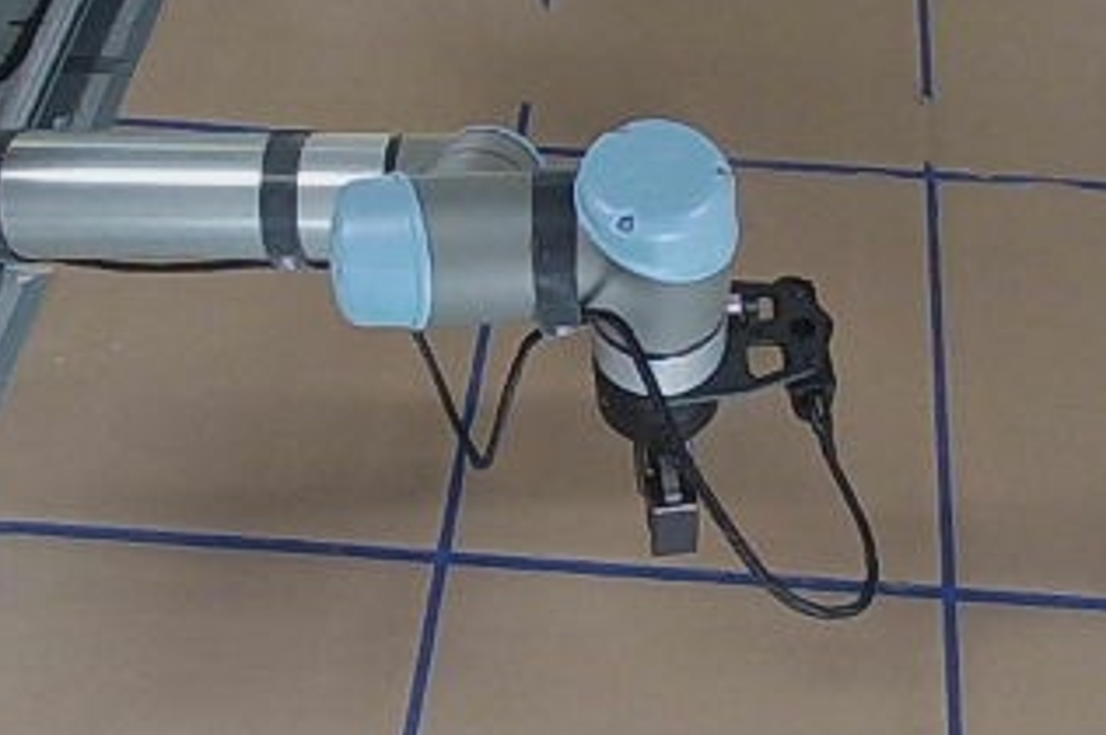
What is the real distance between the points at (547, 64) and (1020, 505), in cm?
62.5
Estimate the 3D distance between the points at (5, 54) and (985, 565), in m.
1.987
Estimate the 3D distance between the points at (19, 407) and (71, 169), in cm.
47.6
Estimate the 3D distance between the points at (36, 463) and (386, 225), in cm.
63.9
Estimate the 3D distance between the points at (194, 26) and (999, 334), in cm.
86.8
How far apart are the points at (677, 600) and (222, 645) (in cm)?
34.7
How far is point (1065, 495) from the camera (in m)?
1.056
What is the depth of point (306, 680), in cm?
97.0
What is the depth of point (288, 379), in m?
1.115
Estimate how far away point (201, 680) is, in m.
0.970
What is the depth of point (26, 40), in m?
2.295
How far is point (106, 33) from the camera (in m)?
2.461
